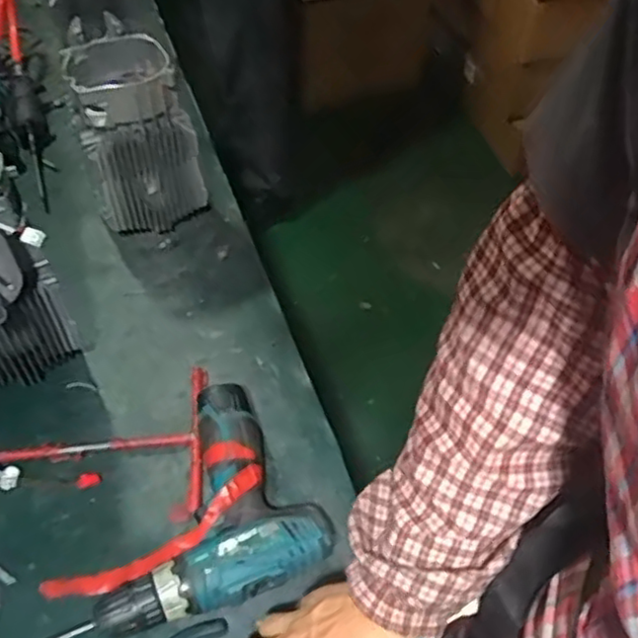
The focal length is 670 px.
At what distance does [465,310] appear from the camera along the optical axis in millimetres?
347

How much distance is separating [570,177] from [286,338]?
0.504 metres

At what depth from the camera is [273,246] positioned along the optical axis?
6.536 feet

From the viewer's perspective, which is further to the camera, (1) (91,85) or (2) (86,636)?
(1) (91,85)

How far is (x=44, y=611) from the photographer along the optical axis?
55.1 cm

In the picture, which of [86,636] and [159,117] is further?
[159,117]

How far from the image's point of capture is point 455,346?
14.41 inches

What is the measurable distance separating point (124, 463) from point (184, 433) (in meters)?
0.062

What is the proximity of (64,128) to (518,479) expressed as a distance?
0.911 m

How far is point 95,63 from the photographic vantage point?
80.0 centimetres

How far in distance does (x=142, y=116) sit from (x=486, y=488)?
585 mm

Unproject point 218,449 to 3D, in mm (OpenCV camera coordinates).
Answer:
(-89, 117, 599)

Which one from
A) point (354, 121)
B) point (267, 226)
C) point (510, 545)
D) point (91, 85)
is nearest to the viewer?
point (510, 545)

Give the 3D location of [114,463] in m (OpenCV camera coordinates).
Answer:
(-0.195, 0.139, 0.646)

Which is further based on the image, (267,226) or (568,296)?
(267,226)

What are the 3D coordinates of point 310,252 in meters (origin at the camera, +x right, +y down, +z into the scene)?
(-0.023, -0.200, 2.072)

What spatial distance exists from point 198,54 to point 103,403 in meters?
1.278

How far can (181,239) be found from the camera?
88.5cm

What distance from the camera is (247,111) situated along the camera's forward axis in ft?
6.392

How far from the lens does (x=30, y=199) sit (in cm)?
92.2

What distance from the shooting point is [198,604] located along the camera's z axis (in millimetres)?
515

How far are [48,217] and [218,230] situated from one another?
217mm

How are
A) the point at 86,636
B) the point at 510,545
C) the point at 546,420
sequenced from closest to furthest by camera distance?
the point at 546,420 < the point at 510,545 < the point at 86,636
